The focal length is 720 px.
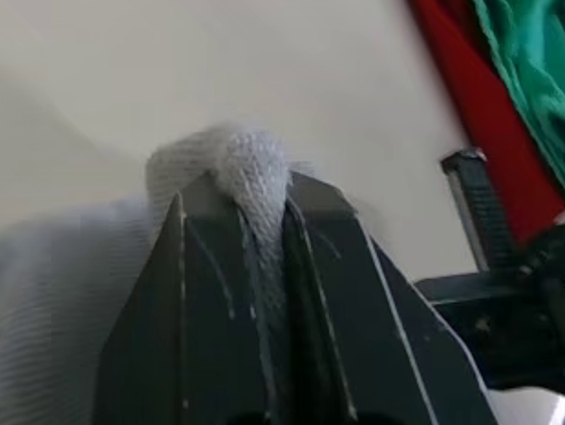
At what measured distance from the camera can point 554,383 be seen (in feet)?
0.640

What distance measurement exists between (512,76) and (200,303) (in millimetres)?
357

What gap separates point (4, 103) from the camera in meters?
0.133

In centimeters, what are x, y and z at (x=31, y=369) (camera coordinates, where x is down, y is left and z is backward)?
(1.8, 2.8, -8.0)

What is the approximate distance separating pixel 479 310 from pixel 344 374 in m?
0.138

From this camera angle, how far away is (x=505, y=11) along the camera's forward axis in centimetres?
40.0

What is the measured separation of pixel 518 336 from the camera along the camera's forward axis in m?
0.195

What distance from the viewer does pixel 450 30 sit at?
0.373m

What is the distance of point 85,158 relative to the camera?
0.485ft

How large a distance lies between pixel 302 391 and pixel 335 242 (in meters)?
0.015

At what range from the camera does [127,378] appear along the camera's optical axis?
0.208ft

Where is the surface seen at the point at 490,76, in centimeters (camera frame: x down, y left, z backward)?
(-6.9, -10.4, -37.8)

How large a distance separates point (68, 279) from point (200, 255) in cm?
2.6

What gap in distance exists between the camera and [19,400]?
78 mm

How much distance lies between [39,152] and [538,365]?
0.435 feet

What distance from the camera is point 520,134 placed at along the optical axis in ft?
1.235

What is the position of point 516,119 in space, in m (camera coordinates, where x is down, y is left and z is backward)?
(-0.047, -0.115, -0.377)
